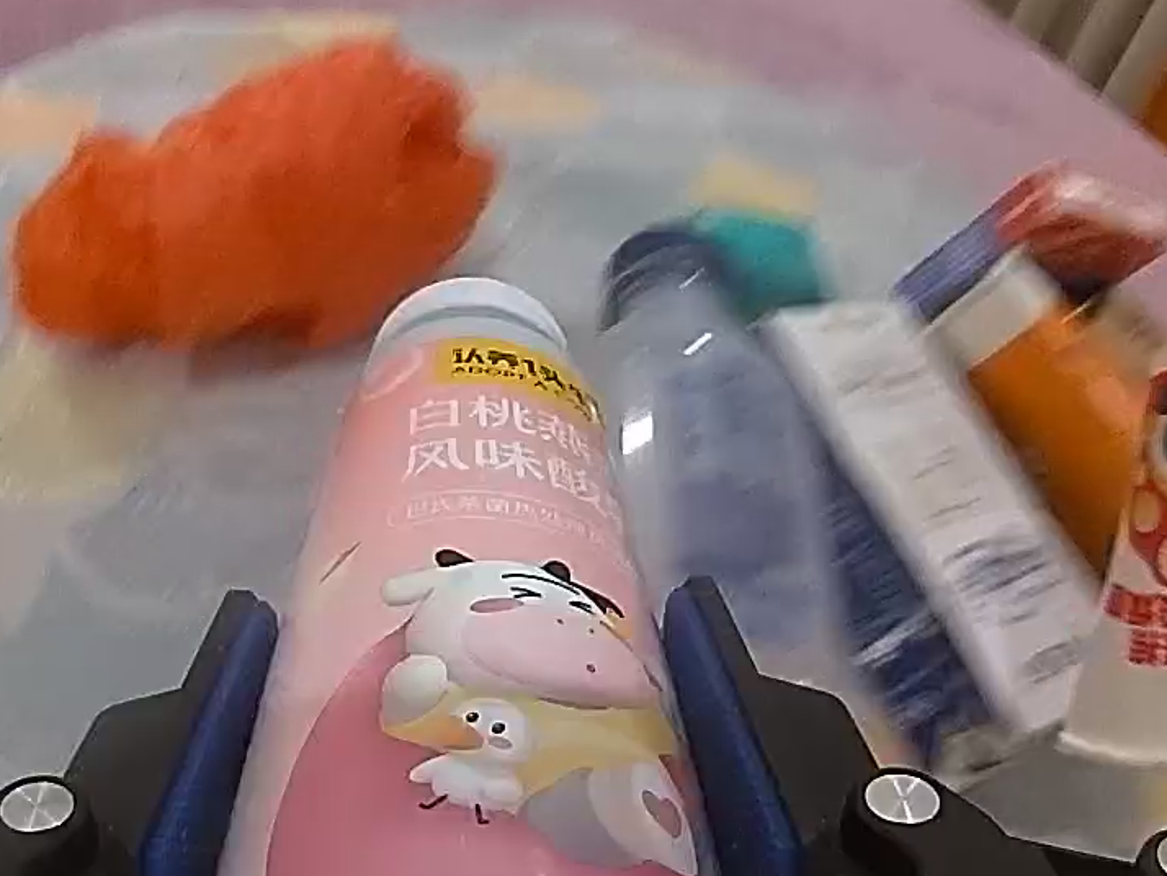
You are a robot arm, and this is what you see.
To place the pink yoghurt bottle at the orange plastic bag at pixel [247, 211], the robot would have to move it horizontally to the left in the image.
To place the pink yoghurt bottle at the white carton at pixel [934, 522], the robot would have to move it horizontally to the right in the image.
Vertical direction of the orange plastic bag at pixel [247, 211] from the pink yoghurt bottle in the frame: up
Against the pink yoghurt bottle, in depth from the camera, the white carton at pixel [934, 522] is farther.
